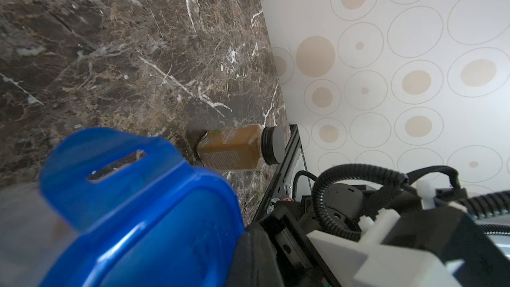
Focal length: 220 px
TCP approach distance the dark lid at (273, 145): 14.5 cm
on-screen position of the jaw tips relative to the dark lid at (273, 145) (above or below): below
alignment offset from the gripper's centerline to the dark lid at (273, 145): 2.6 cm right, 4.8 cm down
